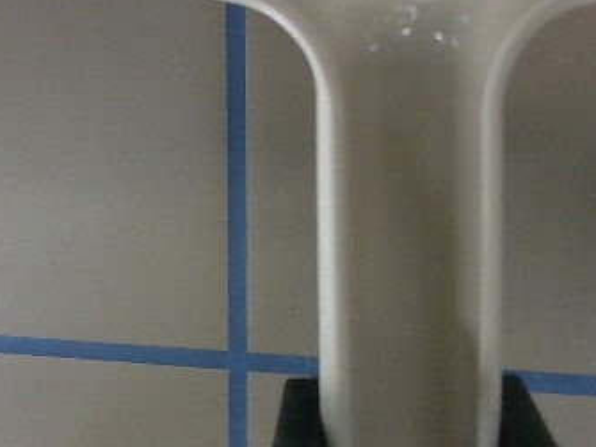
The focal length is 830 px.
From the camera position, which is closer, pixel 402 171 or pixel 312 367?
pixel 402 171

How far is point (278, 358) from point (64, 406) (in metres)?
0.12

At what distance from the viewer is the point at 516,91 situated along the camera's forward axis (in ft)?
1.24

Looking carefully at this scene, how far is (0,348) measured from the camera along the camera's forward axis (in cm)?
46.1

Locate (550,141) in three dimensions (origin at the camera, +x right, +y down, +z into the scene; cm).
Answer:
(11.6, -3.8, 37.7)

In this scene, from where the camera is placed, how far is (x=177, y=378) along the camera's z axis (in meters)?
0.44

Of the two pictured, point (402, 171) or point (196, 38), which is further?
point (196, 38)

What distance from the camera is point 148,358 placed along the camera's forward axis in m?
0.44

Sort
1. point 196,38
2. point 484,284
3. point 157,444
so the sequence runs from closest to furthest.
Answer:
point 484,284
point 196,38
point 157,444

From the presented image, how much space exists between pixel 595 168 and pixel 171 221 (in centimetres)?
20.9

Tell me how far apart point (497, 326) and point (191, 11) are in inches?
12.35

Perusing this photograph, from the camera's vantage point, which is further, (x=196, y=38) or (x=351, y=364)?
(x=196, y=38)

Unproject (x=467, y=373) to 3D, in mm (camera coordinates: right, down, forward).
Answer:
(29, 26, 143)

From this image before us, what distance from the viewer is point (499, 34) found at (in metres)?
0.14

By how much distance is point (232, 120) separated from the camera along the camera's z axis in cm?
41.5

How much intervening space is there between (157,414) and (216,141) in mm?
146

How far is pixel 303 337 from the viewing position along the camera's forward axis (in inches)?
16.38

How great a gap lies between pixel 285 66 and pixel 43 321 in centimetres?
18.8

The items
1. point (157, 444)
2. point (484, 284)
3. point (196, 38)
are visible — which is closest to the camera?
point (484, 284)

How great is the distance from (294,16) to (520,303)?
10.84 inches

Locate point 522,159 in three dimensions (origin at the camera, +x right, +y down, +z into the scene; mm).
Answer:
(104, -30, 381)

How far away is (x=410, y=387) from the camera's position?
14.7cm

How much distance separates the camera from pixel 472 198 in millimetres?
142
